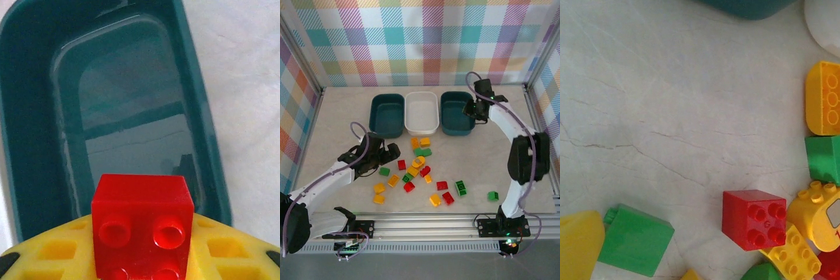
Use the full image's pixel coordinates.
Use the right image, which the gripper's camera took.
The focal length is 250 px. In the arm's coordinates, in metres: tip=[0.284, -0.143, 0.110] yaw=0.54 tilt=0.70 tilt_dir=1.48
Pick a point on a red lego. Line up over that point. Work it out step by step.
Red lego: at (754, 218)
Spot straight below the gripper: (668, 190)
Gap right in the picture: about 0.045 m
Gap up in the picture: about -0.015 m
Picture right, in the arm's axes = (cos(yaw), sin(yaw)) = (cos(0.54), sin(0.54)) = (0.858, 0.514)
Picture up, in the arm's axes = (-sin(yaw), cos(yaw)) = (-0.514, 0.858)
Move = gap right * picture right + gap up * picture up = 0.045 * (0.858, 0.514) + (-0.015) * (-0.514, 0.858) = (0.046, 0.010) m
New position = tip + move = (0.284, -0.143) + (0.046, 0.010) = (0.330, -0.133) m
Length of the move = sqrt(0.046^2 + 0.010^2) = 0.047 m
Lined up to begin with (within 0.02 m)? 0.047 >= 0.02, so no
